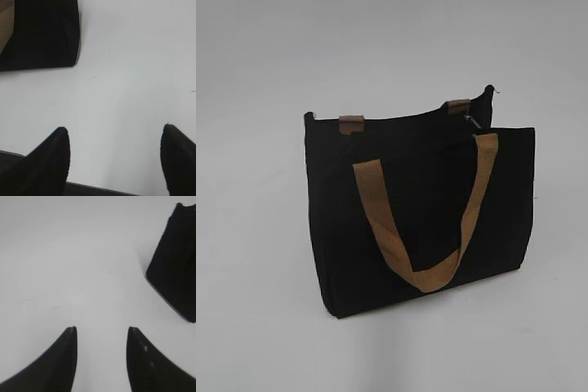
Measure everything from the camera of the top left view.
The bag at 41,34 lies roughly 294 mm from the fingertips.
